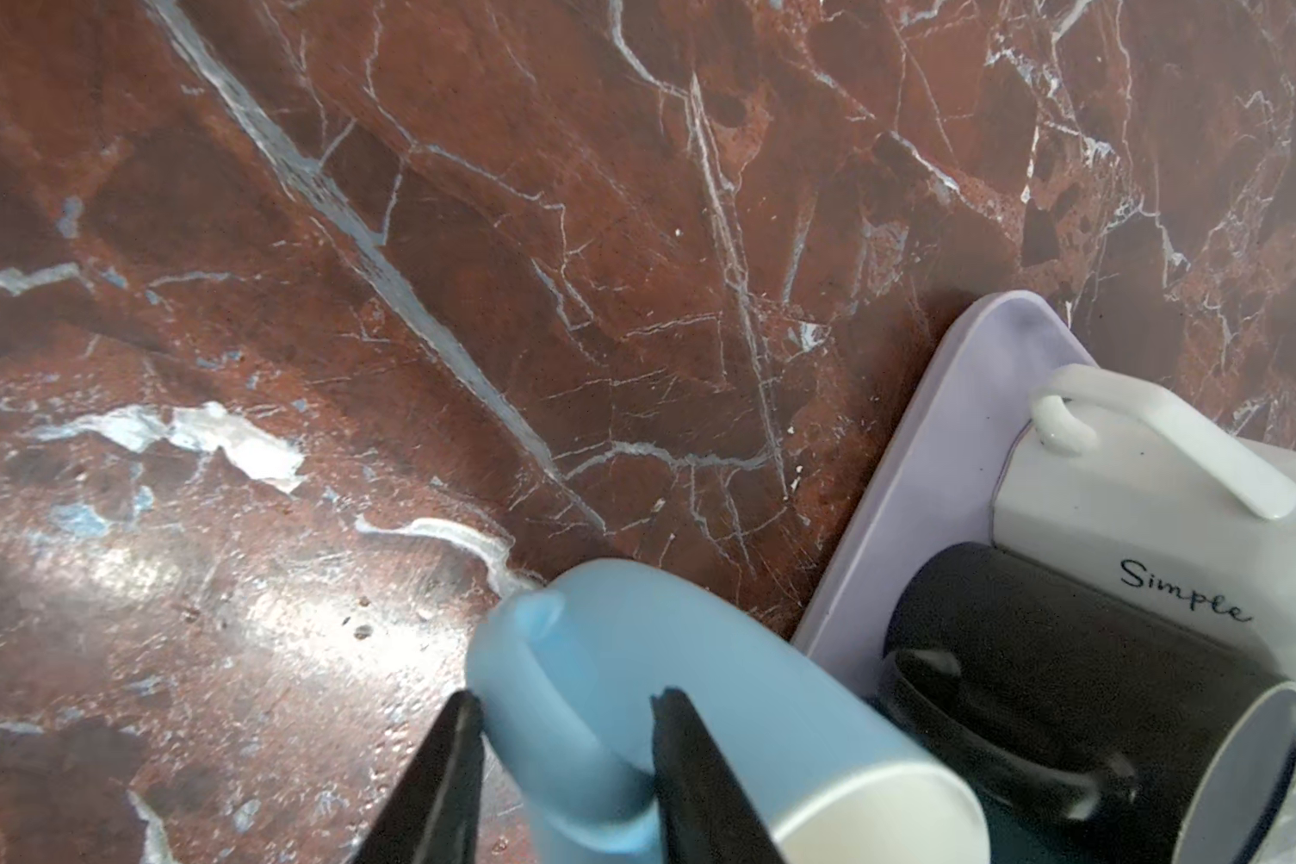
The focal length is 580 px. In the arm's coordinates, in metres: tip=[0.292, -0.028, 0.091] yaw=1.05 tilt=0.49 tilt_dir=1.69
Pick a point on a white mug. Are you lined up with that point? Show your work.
White mug: pixel (1245, 537)
Going straight down, the gripper lands at: (563, 729)
Gap right in the picture ≈ 0.232 m
Gap up in the picture ≈ -0.007 m, after correcting for the viewing angle (in raw pixels, the point is above the landing spot)
Picture right, in the arm's axes = (cos(yaw), sin(yaw)) = (cos(1.05), sin(1.05)) = (0.498, 0.867)
Picture up, in the arm's axes = (-sin(yaw), cos(yaw)) = (-0.867, 0.498)
Move = gap right * picture right + gap up * picture up = 0.232 * (0.498, 0.867) + (-0.007) * (-0.867, 0.498) = (0.122, 0.198) m
New position = tip + move = (0.292, -0.028) + (0.122, 0.198) = (0.414, 0.170) m
Length of the move = sqrt(0.122^2 + 0.198^2) = 0.233 m
Lined up (within 0.02 m)? 0.233 >= 0.02, so no
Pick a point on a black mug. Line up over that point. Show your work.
Black mug: pixel (1113, 724)
Going straight down, the gripper lands at: (563, 729)
Gap right in the picture ≈ 0.184 m
Gap up in the picture ≈ -0.058 m
Picture right, in the arm's axes = (cos(yaw), sin(yaw)) = (cos(1.05), sin(1.05)) = (0.498, 0.867)
Picture up, in the arm's axes = (-sin(yaw), cos(yaw)) = (-0.867, 0.498)
Move = gap right * picture right + gap up * picture up = 0.184 * (0.498, 0.867) + (-0.058) * (-0.867, 0.498) = (0.142, 0.131) m
New position = tip + move = (0.292, -0.028) + (0.142, 0.131) = (0.434, 0.103) m
Length of the move = sqrt(0.142^2 + 0.131^2) = 0.193 m
Lined up already (within 0.02 m)? 0.193 >= 0.02, so no
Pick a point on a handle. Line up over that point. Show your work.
Handle: pixel (1125, 394)
Going straight down, the gripper lands at: (563, 729)
Gap right in the picture ≈ 0.216 m
Gap up in the picture ≈ 0.032 m
Picture right, in the arm's axes = (cos(yaw), sin(yaw)) = (cos(1.05), sin(1.05)) = (0.498, 0.867)
Picture up, in the arm's axes = (-sin(yaw), cos(yaw)) = (-0.867, 0.498)
Move = gap right * picture right + gap up * picture up = 0.216 * (0.498, 0.867) + 0.032 * (-0.867, 0.498) = (0.080, 0.203) m
New position = tip + move = (0.292, -0.028) + (0.080, 0.203) = (0.372, 0.175) m
Length of the move = sqrt(0.080^2 + 0.203^2) = 0.218 m
Lined up already (within 0.02 m)? 0.218 >= 0.02, so no
